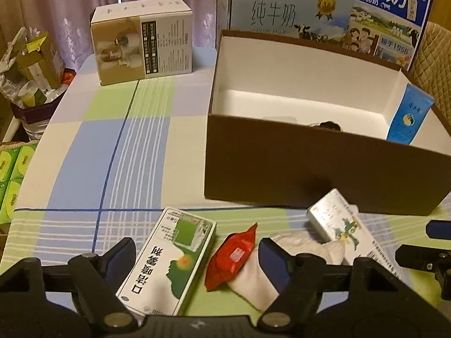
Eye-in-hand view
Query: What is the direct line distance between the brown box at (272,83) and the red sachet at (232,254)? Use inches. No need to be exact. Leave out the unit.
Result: 13
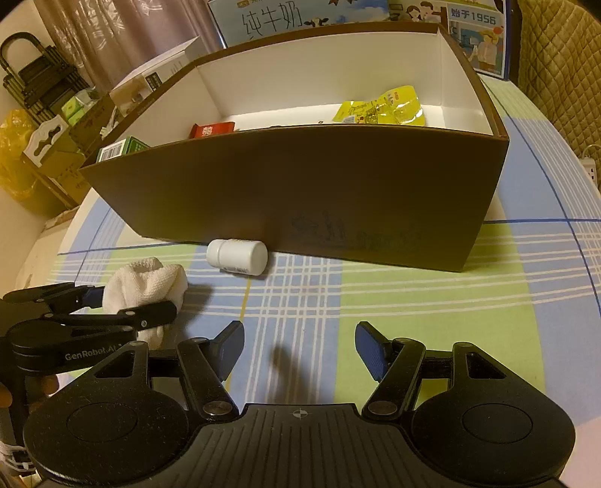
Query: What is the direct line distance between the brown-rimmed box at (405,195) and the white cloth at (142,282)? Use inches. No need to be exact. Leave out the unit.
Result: 7
